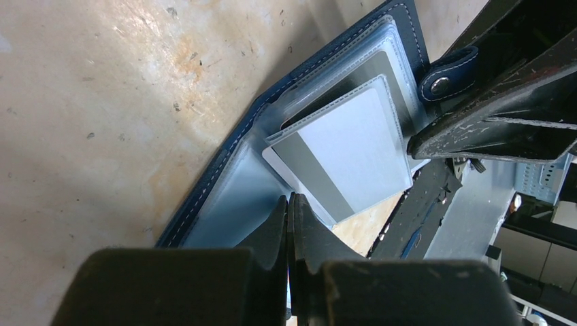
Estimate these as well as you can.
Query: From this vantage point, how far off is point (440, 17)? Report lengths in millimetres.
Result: 239 millimetres
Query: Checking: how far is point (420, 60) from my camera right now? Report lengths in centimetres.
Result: 13.4 centimetres
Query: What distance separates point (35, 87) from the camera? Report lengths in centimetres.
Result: 7.8 centimetres
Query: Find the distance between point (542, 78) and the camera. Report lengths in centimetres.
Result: 12.1 centimetres
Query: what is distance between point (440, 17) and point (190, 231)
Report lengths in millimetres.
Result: 250 millimetres
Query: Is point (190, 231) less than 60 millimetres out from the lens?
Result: no
